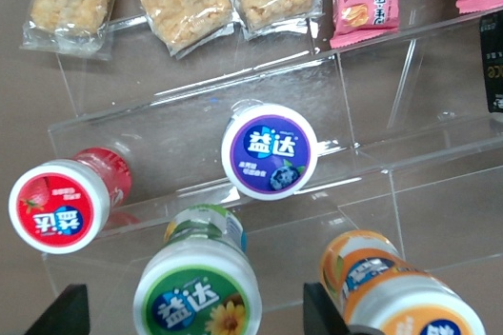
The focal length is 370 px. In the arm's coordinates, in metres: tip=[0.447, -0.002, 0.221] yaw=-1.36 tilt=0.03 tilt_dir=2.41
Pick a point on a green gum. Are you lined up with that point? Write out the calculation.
Green gum: at (198, 304)
Going straight down, the gripper lands at: (199, 287)
Error right in the picture ≈ 0.000 m
Error up in the picture ≈ -0.007 m
Picture right, in the arm's axes = (cos(yaw), sin(yaw)) = (cos(-1.36), sin(-1.36)) = (0.209, -0.978)
Picture up, in the arm's axes = (-sin(yaw), cos(yaw)) = (0.978, 0.209)
Move = error right * picture right + error up * picture up = 0.000 * (0.209, -0.978) + (-0.007) * (0.978, 0.209) = (-0.007, -0.001) m
Target = tip + move = (0.447, -0.002) + (-0.007, -0.001) = (0.440, -0.003) m
Length of the move = sqrt((-0.007)^2 + (-0.001)^2) = 0.007 m
Lined up (within 0.02 m)? 0.007 < 0.02, so yes
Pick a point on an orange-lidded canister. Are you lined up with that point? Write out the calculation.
Orange-lidded canister: at (404, 298)
Going straight down, the gripper lands at: (199, 287)
Error right in the picture ≈ 0.088 m
Error up in the picture ≈ -0.009 m
Picture right, in the arm's axes = (cos(yaw), sin(yaw)) = (cos(-1.36), sin(-1.36)) = (0.209, -0.978)
Picture up, in the arm's axes = (-sin(yaw), cos(yaw)) = (0.978, 0.209)
Move = error right * picture right + error up * picture up = 0.088 * (0.209, -0.978) + (-0.009) * (0.978, 0.209) = (0.010, -0.088) m
Target = tip + move = (0.447, -0.002) + (0.010, -0.088) = (0.457, -0.090) m
Length of the move = sqrt(0.010^2 + (-0.088)^2) = 0.089 m
Lined up (within 0.02 m)? 0.089 >= 0.02, so no
